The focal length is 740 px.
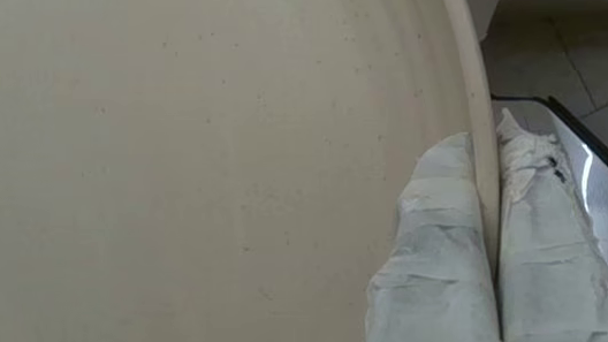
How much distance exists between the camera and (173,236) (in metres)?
0.18

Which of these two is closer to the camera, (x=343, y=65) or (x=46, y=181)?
(x=343, y=65)

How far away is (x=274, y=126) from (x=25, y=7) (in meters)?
0.07

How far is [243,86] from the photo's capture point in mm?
168

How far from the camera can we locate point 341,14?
0.15m

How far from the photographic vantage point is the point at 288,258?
16.8cm

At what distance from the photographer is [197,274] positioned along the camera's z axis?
180mm

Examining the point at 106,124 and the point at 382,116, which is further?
the point at 106,124

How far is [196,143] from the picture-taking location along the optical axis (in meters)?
0.18

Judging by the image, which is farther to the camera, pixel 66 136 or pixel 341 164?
pixel 66 136

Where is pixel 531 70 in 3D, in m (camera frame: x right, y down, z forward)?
(0.340, -0.150, 1.078)

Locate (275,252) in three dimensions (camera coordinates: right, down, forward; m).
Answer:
(-0.006, 0.018, 0.170)

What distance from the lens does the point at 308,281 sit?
6.55 inches

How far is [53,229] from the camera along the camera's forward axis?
19.7 cm

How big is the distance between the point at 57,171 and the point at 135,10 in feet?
0.15

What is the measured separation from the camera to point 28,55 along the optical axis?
192 millimetres

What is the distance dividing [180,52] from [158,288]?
56 mm

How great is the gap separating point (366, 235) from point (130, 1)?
0.249ft

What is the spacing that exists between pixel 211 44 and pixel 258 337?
2.64 inches

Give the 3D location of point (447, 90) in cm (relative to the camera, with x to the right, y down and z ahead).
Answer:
(2.7, -1.5, 14.0)
